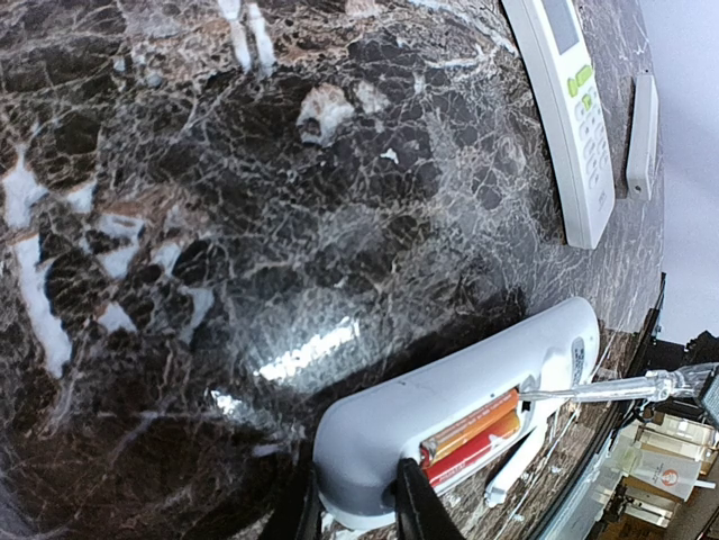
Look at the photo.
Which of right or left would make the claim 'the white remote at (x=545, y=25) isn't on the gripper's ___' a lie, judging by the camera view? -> right
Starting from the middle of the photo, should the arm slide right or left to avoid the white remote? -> left
